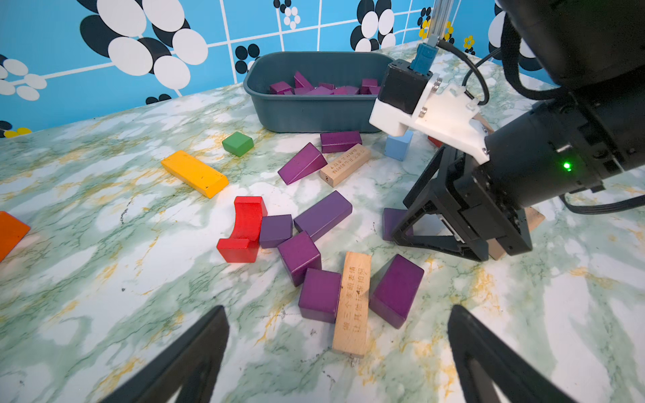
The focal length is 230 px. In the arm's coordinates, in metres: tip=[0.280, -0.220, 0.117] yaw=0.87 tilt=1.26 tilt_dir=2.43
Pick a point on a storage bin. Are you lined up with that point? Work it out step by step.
Storage bin: pixel (314, 111)
Going straight down, the gripper lands at: (332, 367)
Gap right in the picture ~ -0.025 m
Gap up in the picture ~ 0.273 m
Picture right, in the arm's axes = (cos(yaw), sin(yaw)) = (cos(0.87), sin(0.87)) = (0.645, 0.764)
Picture up, in the arm's axes = (-sin(yaw), cos(yaw)) = (-0.764, 0.645)
Move = gap right * picture right + gap up * picture up = -0.025 * (0.645, 0.764) + 0.273 * (-0.764, 0.645) = (-0.225, 0.157) m
Goal = tip + move = (0.280, -0.220) + (-0.225, 0.157) = (0.055, -0.063) m
Distance to move = sqrt((-0.225)**2 + 0.157**2) = 0.274 m
Lined up (within 0.02 m)? 0.274 >= 0.02, so no
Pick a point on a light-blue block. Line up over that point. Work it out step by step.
Light-blue block: pixel (397, 145)
Going straight down, the gripper lands at: (332, 367)
Gap right in the picture ~ 0.090 m
Gap up in the picture ~ 0.229 m
Picture right, in the arm's axes = (cos(yaw), sin(yaw)) = (cos(0.87), sin(0.87)) = (0.645, 0.764)
Picture up, in the arm's axes = (-sin(yaw), cos(yaw)) = (-0.764, 0.645)
Move = gap right * picture right + gap up * picture up = 0.090 * (0.645, 0.764) + 0.229 * (-0.764, 0.645) = (-0.117, 0.216) m
Goal = tip + move = (0.280, -0.220) + (-0.117, 0.216) = (0.163, -0.004) m
Distance to move = sqrt((-0.117)**2 + 0.216**2) = 0.246 m
Lined up before moving (within 0.02 m)? 0.246 >= 0.02, so no
